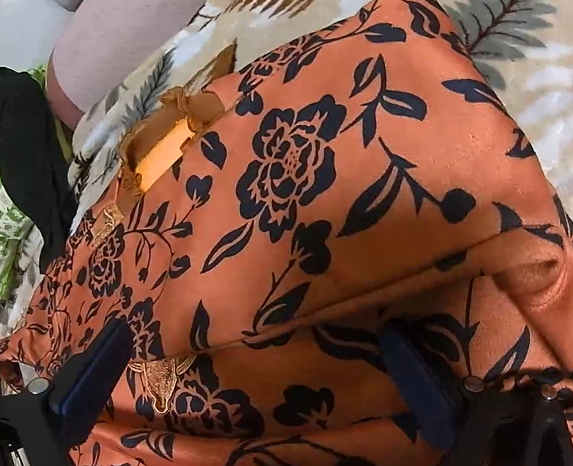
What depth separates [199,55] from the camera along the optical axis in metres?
0.29

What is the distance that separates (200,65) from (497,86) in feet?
0.91

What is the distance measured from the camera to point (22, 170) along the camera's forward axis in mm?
373

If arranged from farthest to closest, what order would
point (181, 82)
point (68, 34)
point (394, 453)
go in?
1. point (68, 34)
2. point (181, 82)
3. point (394, 453)

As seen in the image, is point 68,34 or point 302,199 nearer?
point 302,199

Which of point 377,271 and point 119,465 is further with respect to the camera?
point 119,465

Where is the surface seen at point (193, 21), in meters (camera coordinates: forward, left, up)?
(0.309, 0.111, 0.271)

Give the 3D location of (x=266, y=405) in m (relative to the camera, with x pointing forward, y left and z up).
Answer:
(0.121, 0.007, -0.077)

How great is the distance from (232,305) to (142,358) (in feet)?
0.29

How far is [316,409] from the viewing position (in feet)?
0.36

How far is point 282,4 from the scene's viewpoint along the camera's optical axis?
0.24 meters

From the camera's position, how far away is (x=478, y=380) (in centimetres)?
7.0

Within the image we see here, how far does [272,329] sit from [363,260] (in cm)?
4.9

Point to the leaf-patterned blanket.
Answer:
(545, 45)

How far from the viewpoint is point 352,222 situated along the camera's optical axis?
0.374 ft

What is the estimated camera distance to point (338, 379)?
0.11m

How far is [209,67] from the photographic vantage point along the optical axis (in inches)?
10.51

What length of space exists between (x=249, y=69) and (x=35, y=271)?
1.835ft
